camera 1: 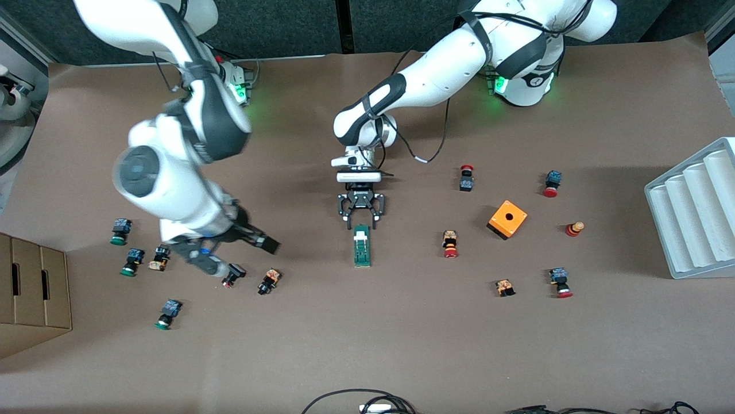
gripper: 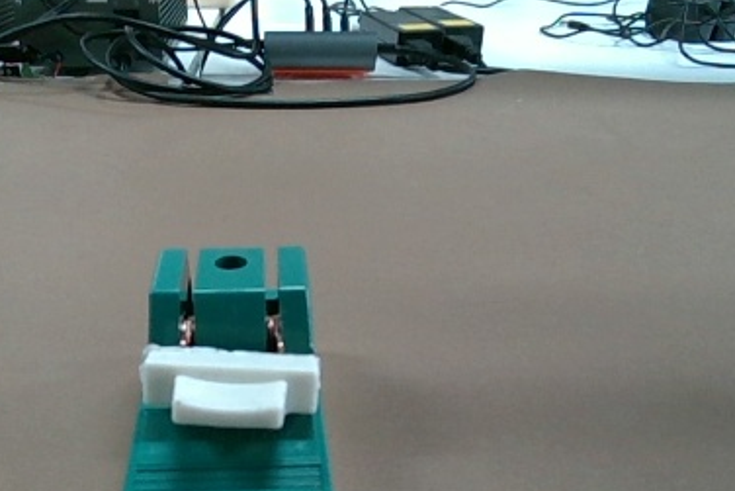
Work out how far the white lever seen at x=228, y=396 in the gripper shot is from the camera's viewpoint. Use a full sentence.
Looking through the camera, the white lever seen at x=228, y=396 in the gripper shot is about 15.6 cm away.
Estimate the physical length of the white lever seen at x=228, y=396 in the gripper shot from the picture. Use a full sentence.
Tip to tip, the white lever seen at x=228, y=396 in the gripper shot measures about 3.8 cm.
